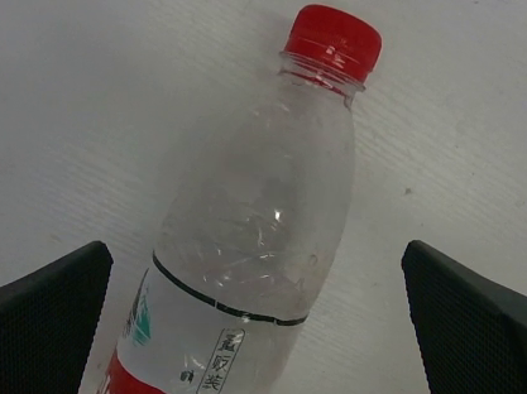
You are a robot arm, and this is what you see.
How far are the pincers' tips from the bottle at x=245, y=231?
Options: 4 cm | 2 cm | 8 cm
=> 2 cm
